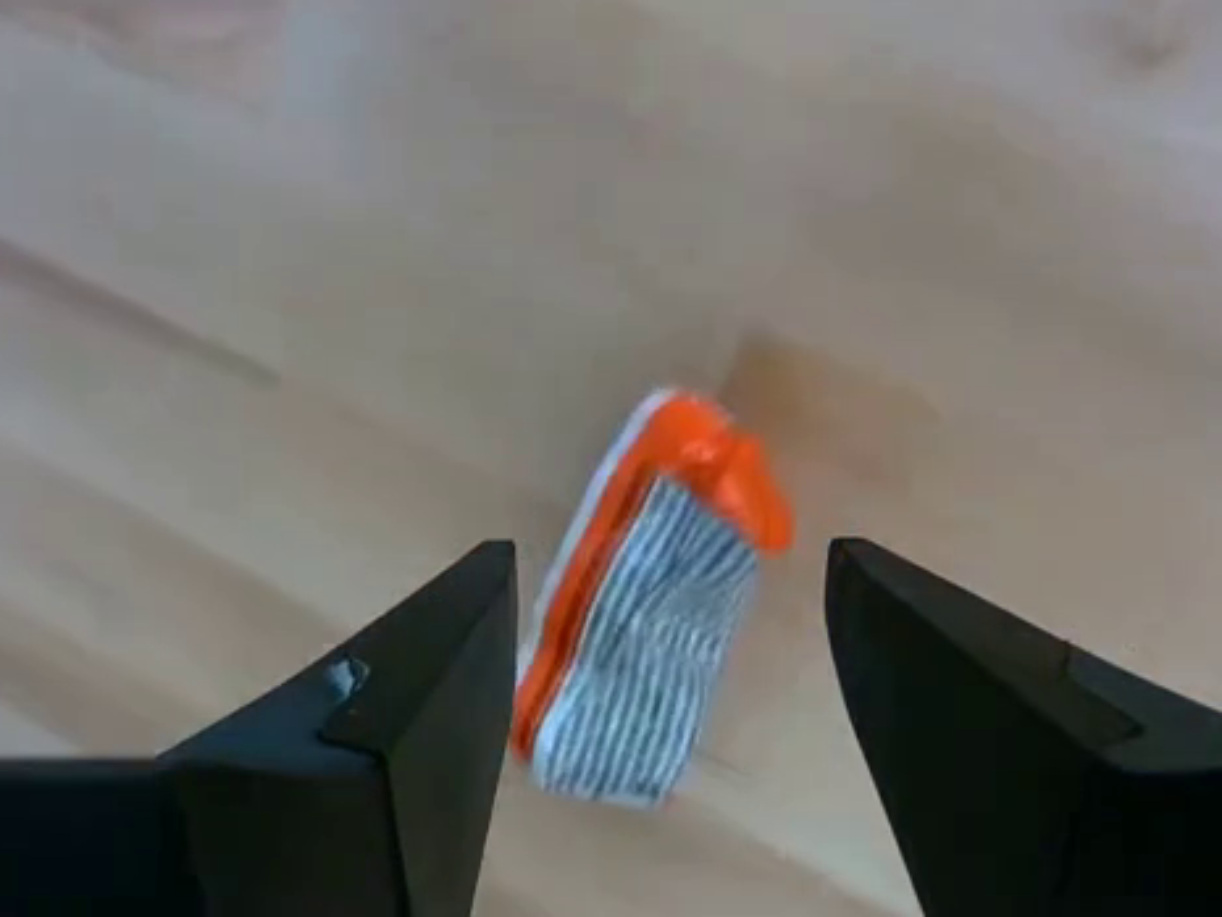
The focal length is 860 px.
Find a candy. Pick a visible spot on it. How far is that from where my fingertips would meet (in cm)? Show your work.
Where the fingertips would meet: at (694, 585), depth ≈ 10.9 cm
Candy: at (645, 600), depth ≈ 13.8 cm
Forward = object depth - fingertip depth = 13.8 - 10.9 = 2.9 cm
Right of the fingertips ≈ -0.5 cm
Down from the fingertips ≈ 0.7 cm
Distance = √(forward² + right² + down²) = √(2.9² + (-0.5)² + 0.7²) = 3.0 cm
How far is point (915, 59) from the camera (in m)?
0.118
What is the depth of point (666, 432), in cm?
13.3
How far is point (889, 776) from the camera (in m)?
0.090
